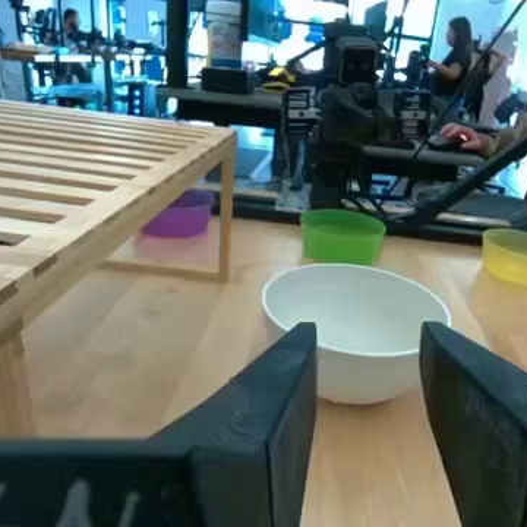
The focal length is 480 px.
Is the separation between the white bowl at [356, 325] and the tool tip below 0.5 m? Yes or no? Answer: yes
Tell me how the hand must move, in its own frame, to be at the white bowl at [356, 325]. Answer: right 0.013 m, down 0.135 m and forward 0.279 m
